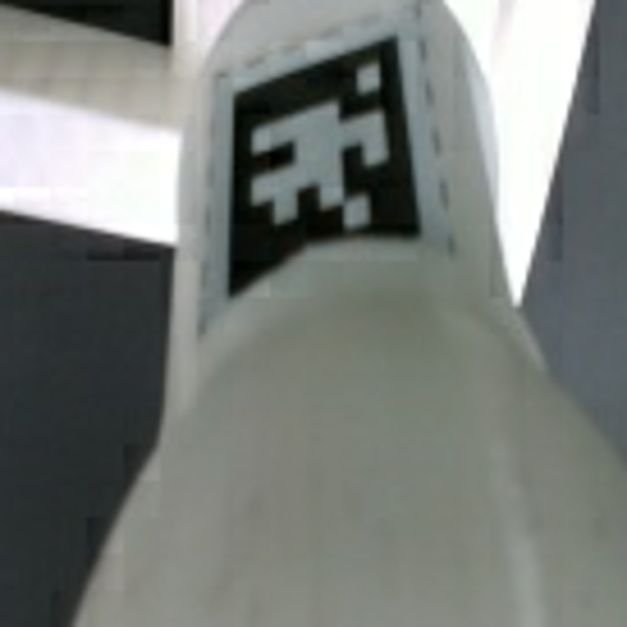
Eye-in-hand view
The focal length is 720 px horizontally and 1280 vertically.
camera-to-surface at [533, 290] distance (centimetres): 25.1
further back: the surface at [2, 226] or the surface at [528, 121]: surface at [2, 226]
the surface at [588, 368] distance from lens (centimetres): 26.2
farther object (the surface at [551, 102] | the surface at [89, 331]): surface at [89, 331]
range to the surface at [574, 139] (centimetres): 23.3
